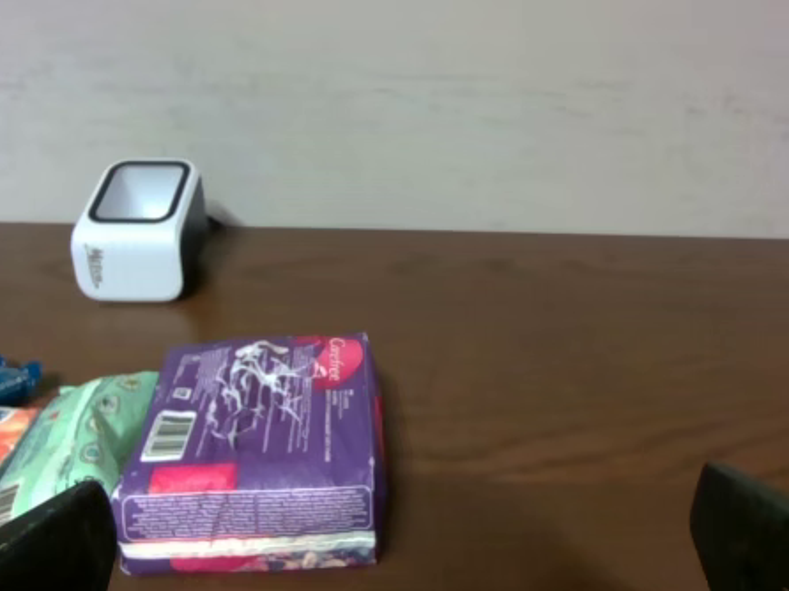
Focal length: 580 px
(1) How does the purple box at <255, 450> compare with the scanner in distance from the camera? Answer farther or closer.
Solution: closer
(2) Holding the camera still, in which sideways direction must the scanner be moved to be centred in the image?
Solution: right
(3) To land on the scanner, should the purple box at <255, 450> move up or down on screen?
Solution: up
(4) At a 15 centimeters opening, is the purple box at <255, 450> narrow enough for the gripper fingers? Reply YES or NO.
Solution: YES
